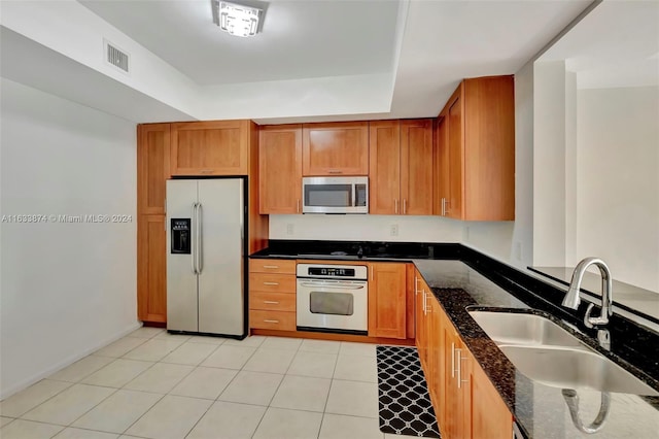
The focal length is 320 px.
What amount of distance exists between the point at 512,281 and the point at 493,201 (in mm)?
576

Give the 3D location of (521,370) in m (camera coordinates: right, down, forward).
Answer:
(0.83, 0.65, 1.37)

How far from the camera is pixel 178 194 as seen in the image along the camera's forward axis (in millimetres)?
3426

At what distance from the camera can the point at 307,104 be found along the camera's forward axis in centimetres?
326

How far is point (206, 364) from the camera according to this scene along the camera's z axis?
111 inches

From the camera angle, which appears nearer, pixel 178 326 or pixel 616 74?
pixel 616 74

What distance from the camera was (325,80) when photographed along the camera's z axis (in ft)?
10.6

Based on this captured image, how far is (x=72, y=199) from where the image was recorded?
2.89m

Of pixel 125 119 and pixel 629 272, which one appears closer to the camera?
pixel 629 272

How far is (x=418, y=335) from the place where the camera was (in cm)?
290

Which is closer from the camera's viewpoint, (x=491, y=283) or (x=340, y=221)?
(x=491, y=283)

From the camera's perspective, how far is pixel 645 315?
1.23m

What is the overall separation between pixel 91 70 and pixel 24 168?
1.03 meters

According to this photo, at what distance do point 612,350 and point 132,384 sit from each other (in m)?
3.04

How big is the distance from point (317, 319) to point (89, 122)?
2.97 m

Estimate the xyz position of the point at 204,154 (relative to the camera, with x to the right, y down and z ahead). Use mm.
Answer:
(-1382, -722, 3492)

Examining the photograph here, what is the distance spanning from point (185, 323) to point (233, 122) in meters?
2.24

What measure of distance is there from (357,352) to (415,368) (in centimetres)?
57

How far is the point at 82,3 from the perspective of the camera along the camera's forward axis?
6.66 feet

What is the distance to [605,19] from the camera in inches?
57.4

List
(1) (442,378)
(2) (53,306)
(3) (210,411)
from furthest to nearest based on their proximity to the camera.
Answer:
1. (2) (53,306)
2. (3) (210,411)
3. (1) (442,378)

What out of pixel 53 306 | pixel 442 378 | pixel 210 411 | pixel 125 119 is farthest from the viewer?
pixel 125 119

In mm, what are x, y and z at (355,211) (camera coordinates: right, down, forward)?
(286, -84, 3449)
